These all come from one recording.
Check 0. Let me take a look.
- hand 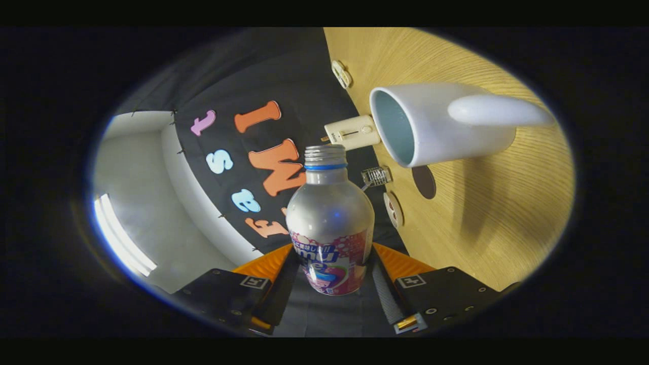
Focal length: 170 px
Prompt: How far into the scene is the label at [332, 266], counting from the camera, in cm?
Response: 10.8

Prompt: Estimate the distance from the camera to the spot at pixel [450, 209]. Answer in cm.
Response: 22.9

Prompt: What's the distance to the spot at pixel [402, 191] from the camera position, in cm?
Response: 49.8

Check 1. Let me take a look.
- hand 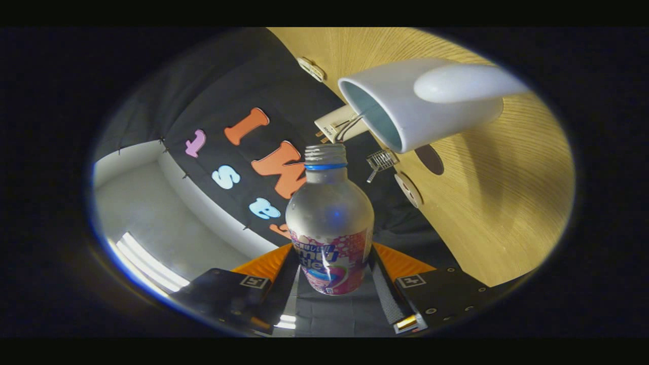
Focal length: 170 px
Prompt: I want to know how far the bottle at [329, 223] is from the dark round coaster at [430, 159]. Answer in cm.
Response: 29.1

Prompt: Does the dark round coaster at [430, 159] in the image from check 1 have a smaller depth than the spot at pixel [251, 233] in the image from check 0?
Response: yes

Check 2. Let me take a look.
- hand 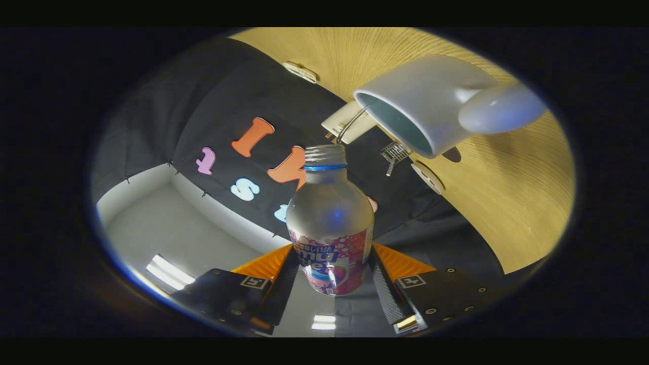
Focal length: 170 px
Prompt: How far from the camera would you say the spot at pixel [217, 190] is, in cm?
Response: 101.7

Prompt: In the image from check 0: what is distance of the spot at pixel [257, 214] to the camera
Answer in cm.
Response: 111.3

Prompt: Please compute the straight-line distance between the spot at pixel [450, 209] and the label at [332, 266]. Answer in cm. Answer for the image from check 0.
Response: 24.2

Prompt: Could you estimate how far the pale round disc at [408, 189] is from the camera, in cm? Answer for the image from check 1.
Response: 57.3

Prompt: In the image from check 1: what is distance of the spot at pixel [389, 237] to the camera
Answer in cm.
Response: 115.8

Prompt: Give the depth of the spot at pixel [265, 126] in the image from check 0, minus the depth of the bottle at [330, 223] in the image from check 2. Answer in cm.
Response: 70.8

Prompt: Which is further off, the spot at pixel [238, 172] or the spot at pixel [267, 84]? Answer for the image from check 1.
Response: spot at pixel [238, 172]

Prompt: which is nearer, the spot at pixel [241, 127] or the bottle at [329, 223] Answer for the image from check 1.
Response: bottle at [329, 223]

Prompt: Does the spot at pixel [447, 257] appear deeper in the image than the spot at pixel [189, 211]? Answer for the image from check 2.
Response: no

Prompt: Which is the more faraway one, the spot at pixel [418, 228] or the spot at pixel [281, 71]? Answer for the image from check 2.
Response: spot at pixel [418, 228]

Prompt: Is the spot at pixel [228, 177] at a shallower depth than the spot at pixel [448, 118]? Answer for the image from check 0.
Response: no

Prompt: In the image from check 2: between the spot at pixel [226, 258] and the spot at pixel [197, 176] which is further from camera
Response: spot at pixel [226, 258]

